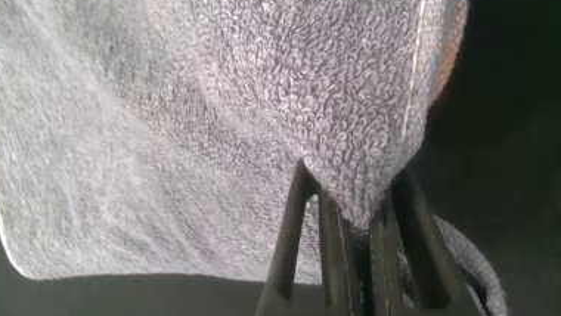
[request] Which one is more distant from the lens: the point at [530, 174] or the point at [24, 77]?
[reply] the point at [24, 77]
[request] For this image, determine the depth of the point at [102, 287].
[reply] 32.5 centimetres
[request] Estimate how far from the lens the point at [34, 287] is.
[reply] 35.9 centimetres
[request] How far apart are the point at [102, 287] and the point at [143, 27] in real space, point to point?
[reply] 19.0 centimetres
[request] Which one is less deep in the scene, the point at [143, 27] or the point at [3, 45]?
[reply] the point at [143, 27]
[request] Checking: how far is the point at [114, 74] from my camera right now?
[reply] 23.8 centimetres
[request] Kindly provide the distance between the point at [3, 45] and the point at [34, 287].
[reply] 18.2 centimetres
